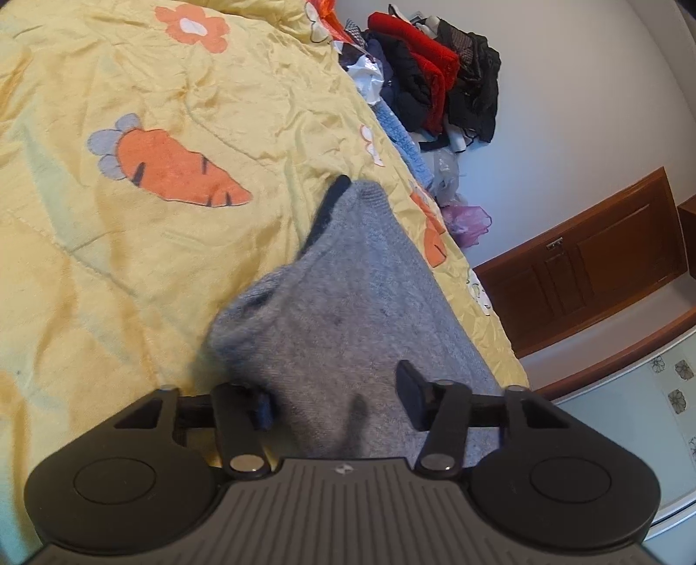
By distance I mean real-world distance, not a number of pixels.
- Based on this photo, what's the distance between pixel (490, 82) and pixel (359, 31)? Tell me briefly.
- Straight-line distance, pixel (490, 82) to pixel (359, 31): 0.75 m.
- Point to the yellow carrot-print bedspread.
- (131, 270)
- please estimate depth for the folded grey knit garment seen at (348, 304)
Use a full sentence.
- The camera is separated from the folded grey knit garment seen at (348, 304) by 0.19 m.
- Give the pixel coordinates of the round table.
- The camera can't see the round table from here.
